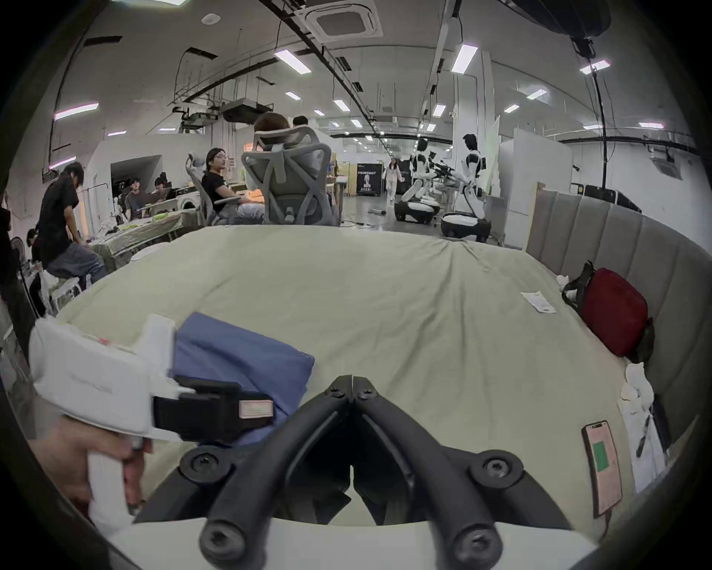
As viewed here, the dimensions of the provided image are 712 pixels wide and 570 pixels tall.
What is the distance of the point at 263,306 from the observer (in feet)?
1.381

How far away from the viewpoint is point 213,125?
188.09 inches

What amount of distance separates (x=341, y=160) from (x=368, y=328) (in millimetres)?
7572

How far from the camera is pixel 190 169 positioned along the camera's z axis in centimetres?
132.0

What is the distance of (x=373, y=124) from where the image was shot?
20.135ft

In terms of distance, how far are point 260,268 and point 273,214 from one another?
81.6 centimetres

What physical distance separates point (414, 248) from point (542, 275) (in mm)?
538

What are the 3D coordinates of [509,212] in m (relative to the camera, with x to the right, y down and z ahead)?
(2.138, -1.014, 2.319)

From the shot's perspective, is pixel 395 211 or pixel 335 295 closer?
pixel 335 295

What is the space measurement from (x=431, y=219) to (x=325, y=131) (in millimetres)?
5791

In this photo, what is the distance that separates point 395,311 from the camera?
1.373 feet

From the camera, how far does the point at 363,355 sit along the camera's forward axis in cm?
31.2

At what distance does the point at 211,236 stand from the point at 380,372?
1.130 meters

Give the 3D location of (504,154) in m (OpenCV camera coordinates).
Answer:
(2.299, -2.025, 2.306)

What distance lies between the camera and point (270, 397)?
0.659ft

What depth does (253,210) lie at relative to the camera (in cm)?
158.1

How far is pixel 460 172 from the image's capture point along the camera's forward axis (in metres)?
2.337

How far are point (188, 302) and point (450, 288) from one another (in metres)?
0.666

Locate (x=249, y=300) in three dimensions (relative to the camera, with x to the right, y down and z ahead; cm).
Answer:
(-24.1, 3.4, 43.6)

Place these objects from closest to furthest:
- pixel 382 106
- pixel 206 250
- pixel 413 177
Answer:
pixel 206 250 < pixel 413 177 < pixel 382 106

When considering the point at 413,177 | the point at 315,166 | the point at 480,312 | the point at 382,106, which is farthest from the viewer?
the point at 382,106

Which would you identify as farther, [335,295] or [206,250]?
[206,250]
